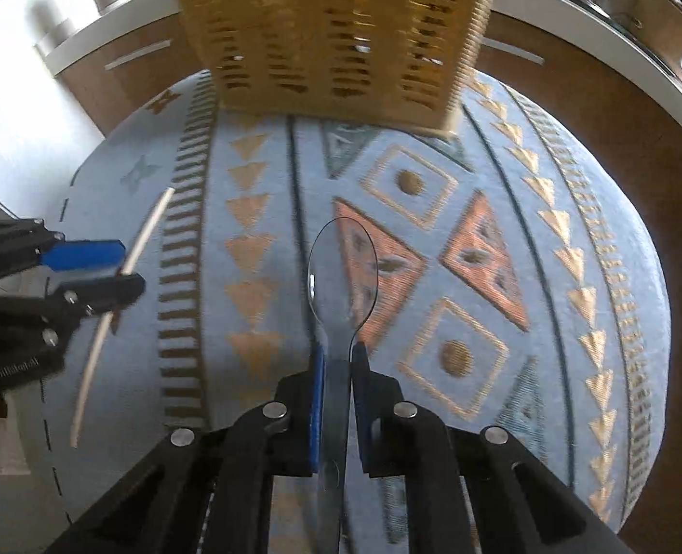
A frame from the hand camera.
Question: Where in the image do you see the tan slatted basket, and how far from the camera (in centimetres)?
Answer: (x=335, y=41), 12.8 cm

